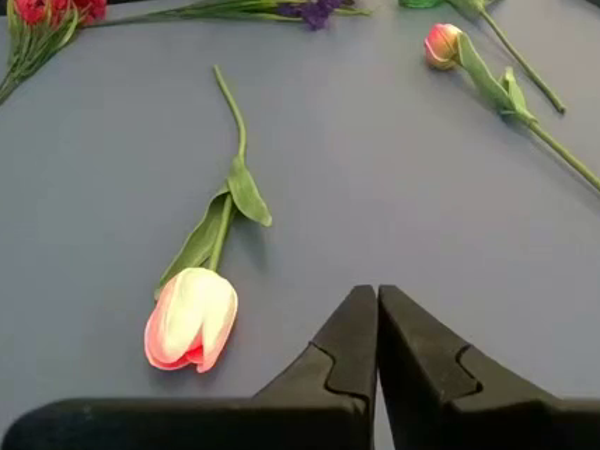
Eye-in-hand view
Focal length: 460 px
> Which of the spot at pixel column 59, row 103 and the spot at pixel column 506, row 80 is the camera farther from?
My answer is the spot at pixel column 59, row 103.
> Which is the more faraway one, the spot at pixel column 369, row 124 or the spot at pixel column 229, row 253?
I think the spot at pixel column 369, row 124.
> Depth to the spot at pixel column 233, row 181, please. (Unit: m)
Around 0.288 m.
